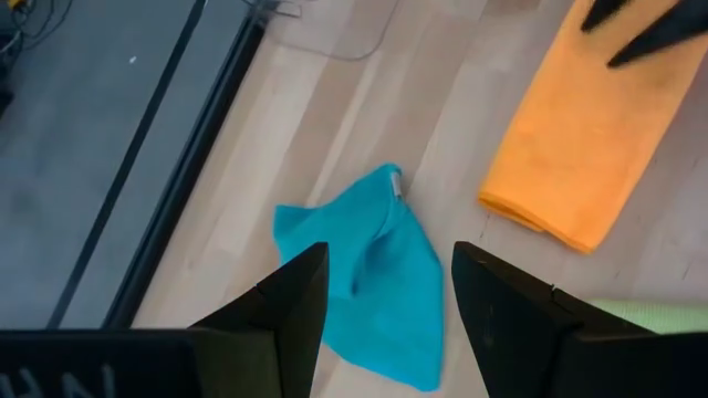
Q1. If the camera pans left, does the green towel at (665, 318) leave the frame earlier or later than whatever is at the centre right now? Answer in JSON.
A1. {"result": "earlier"}

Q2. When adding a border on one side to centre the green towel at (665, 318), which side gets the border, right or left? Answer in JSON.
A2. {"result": "right"}

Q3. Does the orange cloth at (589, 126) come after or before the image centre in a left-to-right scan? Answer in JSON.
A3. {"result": "after"}

